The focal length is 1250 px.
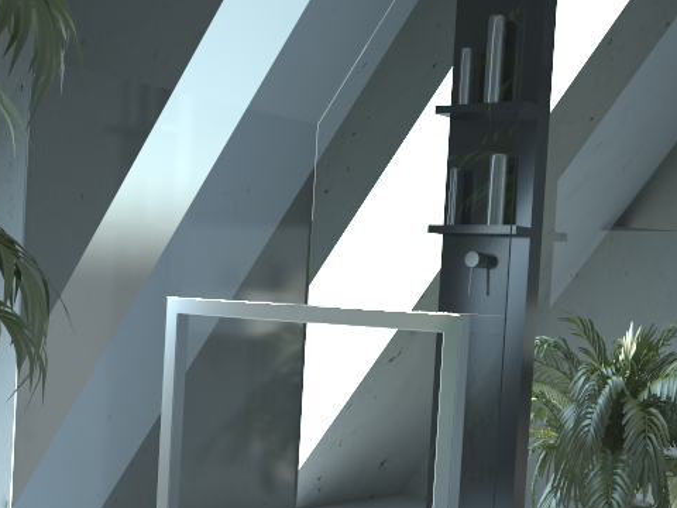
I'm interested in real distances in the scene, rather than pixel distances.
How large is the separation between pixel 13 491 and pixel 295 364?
0.86m

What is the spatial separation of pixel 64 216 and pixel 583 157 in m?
1.24

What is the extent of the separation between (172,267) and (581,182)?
1101 mm

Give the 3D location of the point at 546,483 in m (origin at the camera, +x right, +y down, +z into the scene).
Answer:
(0.51, 0.56, 3.05)

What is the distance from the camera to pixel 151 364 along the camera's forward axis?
8.14ft

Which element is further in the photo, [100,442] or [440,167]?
[100,442]

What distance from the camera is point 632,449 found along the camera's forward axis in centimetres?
292

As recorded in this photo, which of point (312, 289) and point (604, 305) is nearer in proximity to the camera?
point (312, 289)

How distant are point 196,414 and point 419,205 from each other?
63 cm

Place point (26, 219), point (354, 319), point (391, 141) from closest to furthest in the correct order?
point (354, 319), point (391, 141), point (26, 219)

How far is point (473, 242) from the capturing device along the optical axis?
2.05m

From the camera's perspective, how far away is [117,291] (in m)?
2.56

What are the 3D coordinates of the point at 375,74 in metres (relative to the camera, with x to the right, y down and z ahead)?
(0.06, -0.31, 2.19)

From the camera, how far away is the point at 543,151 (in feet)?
10.1

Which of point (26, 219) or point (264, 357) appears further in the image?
point (26, 219)

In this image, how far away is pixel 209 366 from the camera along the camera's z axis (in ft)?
7.83

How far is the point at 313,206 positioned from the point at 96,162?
0.59m

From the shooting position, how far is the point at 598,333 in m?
2.99

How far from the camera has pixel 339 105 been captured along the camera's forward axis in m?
2.23

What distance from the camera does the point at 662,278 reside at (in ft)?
9.53

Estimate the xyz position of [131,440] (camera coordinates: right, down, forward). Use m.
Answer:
(-0.42, 0.38, 2.50)

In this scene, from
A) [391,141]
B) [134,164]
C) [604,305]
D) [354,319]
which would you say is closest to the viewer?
[354,319]

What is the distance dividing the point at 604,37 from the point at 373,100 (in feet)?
3.46
